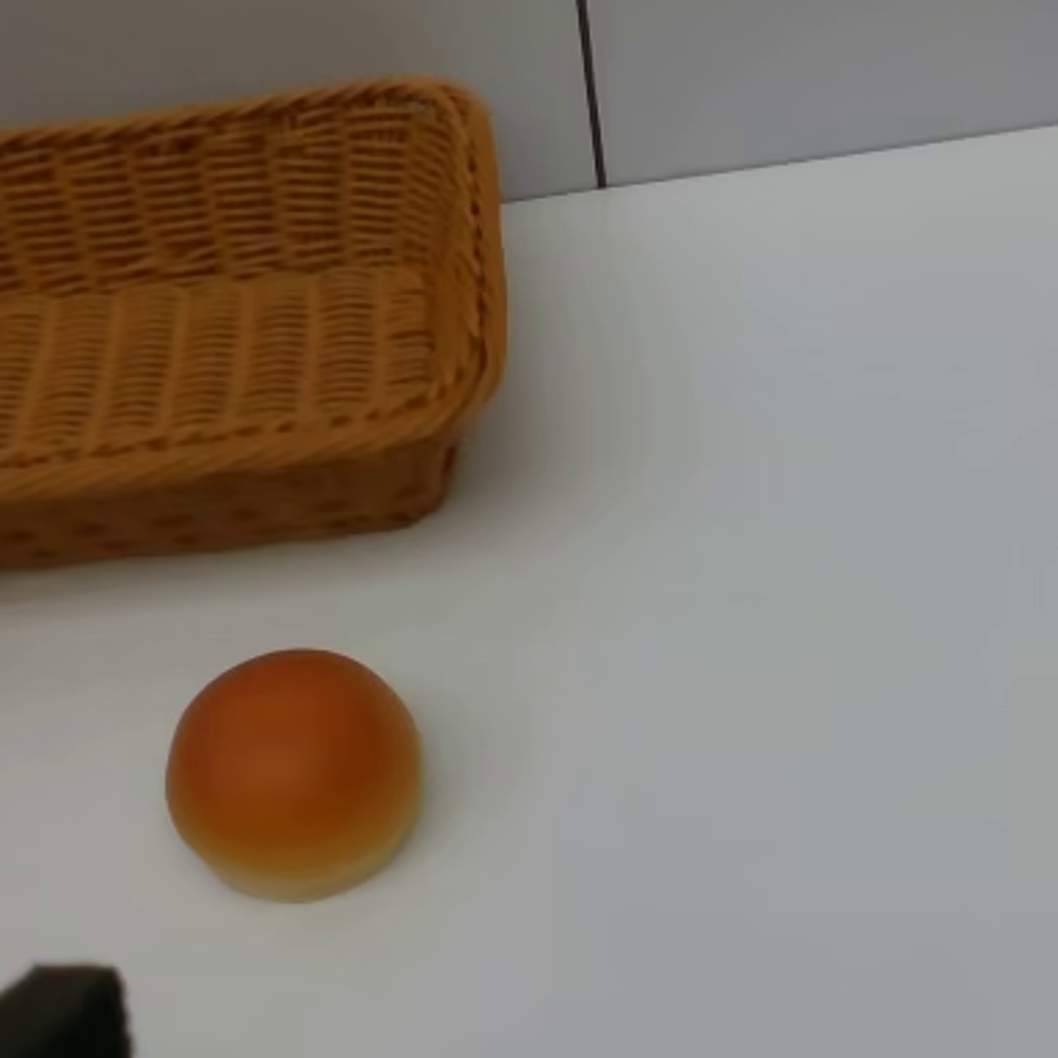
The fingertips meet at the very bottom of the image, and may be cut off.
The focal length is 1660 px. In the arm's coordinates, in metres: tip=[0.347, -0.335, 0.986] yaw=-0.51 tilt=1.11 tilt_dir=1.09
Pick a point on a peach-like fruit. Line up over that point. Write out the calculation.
Peach-like fruit: pixel (293, 772)
Spot straight below the gripper: below the picture
Offset right in the picture ≈ -0.107 m
Offset up in the picture ≈ 0.191 m
Picture right, in the arm's axes = (cos(yaw), sin(yaw)) = (cos(-0.51), sin(-0.51)) = (0.873, -0.488)
Picture up, in the arm's axes = (-sin(yaw), cos(yaw)) = (0.488, 0.873)
Move = offset right * picture right + offset up * picture up = -0.107 * (0.873, -0.488) + 0.191 * (0.488, 0.873) = (0.000, 0.219) m
Target = tip + move = (0.347, -0.335) + (0.000, 0.219) = (0.347, -0.116) m
Length of the move = sqrt(0.000^2 + 0.219^2) = 0.219 m
Lined up before the move (within 0.02 m)? 0.219 >= 0.02, so no
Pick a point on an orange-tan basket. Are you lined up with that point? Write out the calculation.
Orange-tan basket: pixel (106, 478)
Spot straight below the gripper: below the picture
Offset right in the picture ≈ -0.171 m
Offset up in the picture ≈ 0.287 m
Picture right, in the arm's axes = (cos(yaw), sin(yaw)) = (cos(-0.51), sin(-0.51)) = (0.873, -0.488)
Picture up, in the arm's axes = (-sin(yaw), cos(yaw)) = (0.488, 0.873)
Move = offset right * picture right + offset up * picture up = -0.171 * (0.873, -0.488) + 0.287 * (0.488, 0.873) = (-0.009, 0.334) m
Target = tip + move = (0.347, -0.335) + (-0.009, 0.334) = (0.338, -0.001) m
Length of the move = sqrt((-0.009)^2 + 0.334^2) = 0.334 m
Lined up (within 0.02 m)? 0.334 >= 0.02, so no
